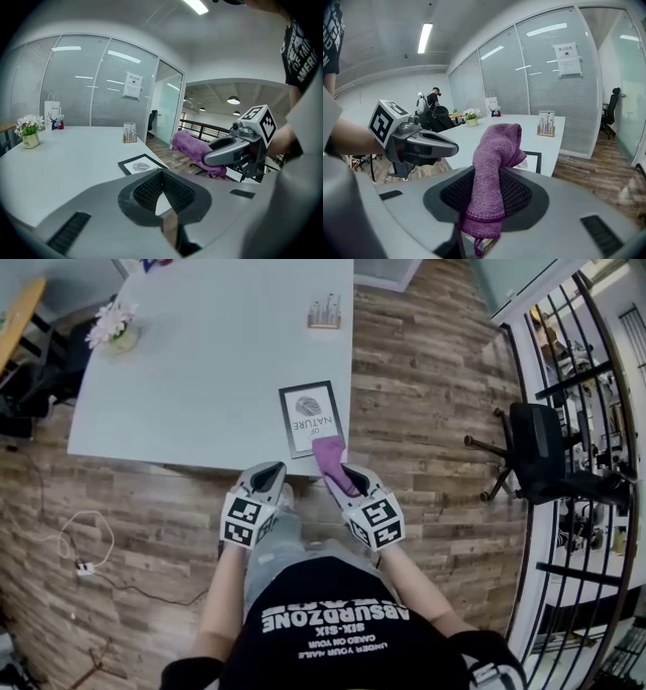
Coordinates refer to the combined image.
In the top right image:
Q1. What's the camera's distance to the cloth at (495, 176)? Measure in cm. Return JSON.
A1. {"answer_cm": 10}

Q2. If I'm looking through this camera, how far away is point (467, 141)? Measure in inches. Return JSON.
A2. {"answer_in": 22}

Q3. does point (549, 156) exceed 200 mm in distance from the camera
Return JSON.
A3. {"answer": true}

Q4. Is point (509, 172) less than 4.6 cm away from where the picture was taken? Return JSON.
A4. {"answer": false}

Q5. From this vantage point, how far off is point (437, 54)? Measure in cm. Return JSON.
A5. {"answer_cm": 255}

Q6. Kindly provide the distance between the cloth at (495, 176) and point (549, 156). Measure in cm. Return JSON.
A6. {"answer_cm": 32}

